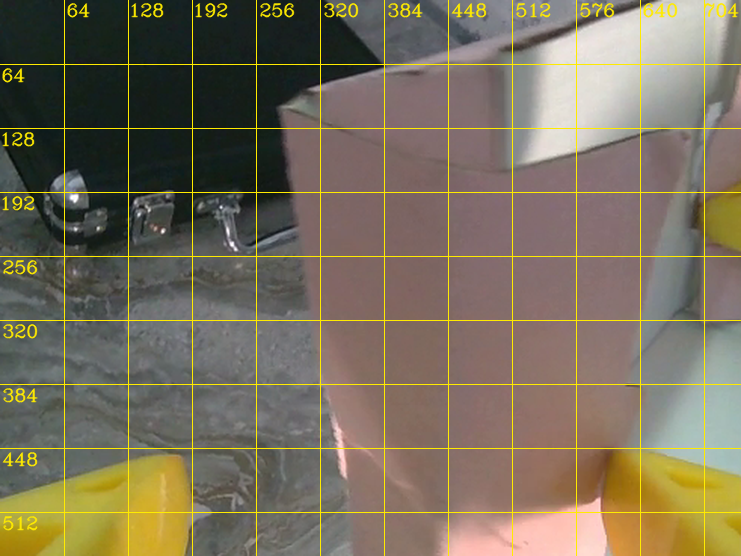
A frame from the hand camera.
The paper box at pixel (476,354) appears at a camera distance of 2.8 inches.
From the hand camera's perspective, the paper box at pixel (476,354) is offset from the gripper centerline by 1.2 inches up.
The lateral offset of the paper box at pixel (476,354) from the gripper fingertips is 0.4 inches to the right.
